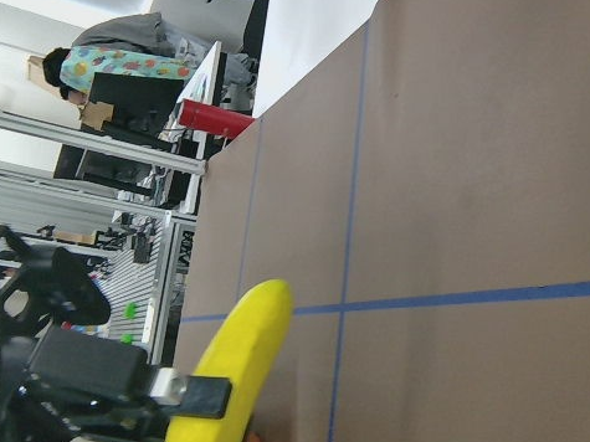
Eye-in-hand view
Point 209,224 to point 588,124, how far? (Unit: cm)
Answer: about 103.4 cm
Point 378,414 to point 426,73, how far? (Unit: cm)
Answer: about 37.0 cm
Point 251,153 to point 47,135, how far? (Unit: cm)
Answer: about 52.5 cm
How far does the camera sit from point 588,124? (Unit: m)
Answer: about 0.422 m
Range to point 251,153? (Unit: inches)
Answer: about 46.0 in
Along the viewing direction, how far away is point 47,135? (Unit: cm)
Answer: about 134.7 cm
